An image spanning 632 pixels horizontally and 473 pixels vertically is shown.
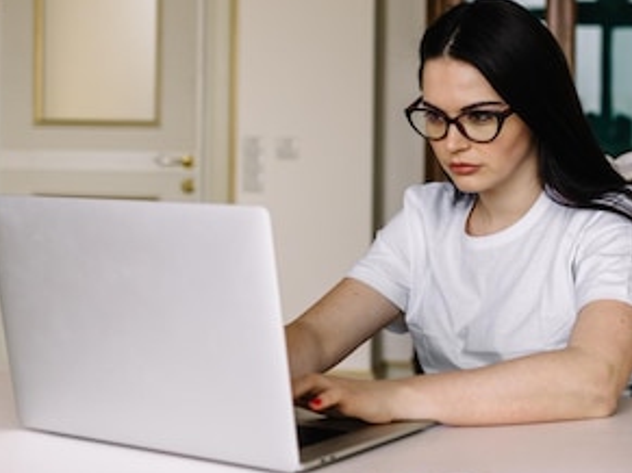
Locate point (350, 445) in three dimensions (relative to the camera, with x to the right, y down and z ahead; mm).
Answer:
(33, 195, 1139)

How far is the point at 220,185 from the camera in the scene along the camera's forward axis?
4.48 metres

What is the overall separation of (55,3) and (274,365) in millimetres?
3838

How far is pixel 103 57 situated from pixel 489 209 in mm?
3158

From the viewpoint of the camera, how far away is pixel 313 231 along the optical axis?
4.39 meters

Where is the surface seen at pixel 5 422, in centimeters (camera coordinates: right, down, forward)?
(-32, 19, 130)

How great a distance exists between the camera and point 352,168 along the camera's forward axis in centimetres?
434

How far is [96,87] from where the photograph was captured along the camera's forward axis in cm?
460

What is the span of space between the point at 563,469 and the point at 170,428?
1.17 feet

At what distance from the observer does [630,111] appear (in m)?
3.86

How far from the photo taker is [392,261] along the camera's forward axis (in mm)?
1683

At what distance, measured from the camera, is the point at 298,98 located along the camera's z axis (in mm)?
4368

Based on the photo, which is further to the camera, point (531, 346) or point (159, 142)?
point (159, 142)

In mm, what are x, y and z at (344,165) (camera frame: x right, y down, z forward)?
(102, -255, 4347)

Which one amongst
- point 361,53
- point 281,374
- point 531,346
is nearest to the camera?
point 281,374

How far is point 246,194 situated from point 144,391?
333 centimetres

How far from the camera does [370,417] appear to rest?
123 cm

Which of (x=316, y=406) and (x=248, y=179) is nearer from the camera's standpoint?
(x=316, y=406)

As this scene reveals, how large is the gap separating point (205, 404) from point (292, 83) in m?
3.37

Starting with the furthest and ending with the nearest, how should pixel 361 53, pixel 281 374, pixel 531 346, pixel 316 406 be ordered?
pixel 361 53
pixel 531 346
pixel 316 406
pixel 281 374

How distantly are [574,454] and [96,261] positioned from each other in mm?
473

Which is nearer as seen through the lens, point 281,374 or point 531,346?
point 281,374

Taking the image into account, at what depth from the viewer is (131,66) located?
456 centimetres
